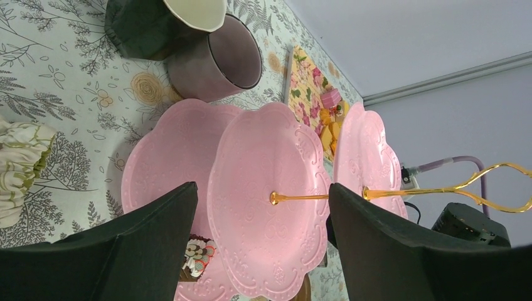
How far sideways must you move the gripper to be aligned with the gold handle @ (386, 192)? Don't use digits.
ten centimetres to the right
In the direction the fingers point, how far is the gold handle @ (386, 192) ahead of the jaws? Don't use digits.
three centimetres
